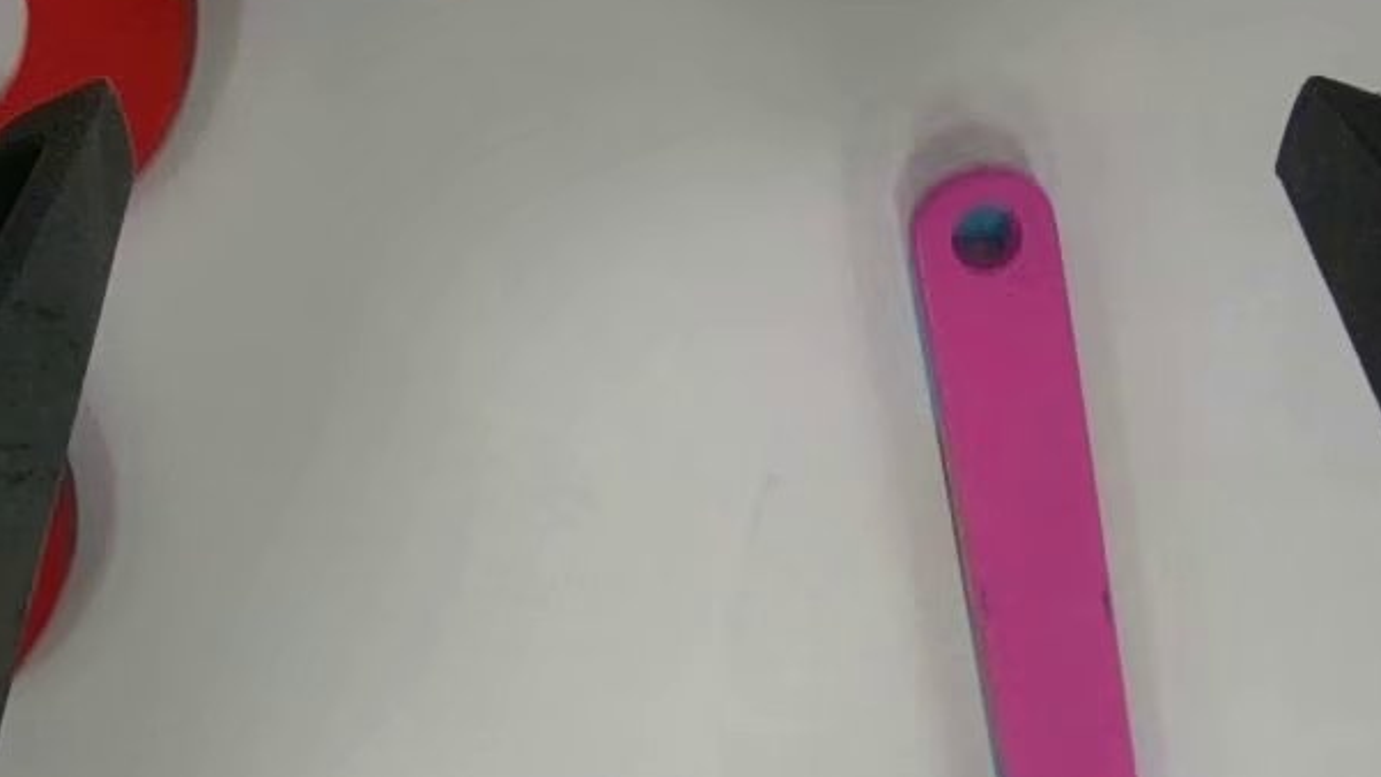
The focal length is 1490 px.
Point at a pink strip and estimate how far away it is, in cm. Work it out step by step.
Location: (982, 235)
Edge pixels: (964, 568), (1102, 547)
Size in pixels = sqrt((1102 - 964)^2 + (568 - 547)^2) = 140 px
Real size ≈ 2.1 cm
Depth = focal length * real size / size in pixels = 1490 * 2.1 / 140 = 22.4 cm
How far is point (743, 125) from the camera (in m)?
0.207
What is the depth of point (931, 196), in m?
0.203
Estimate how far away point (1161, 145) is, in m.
0.211
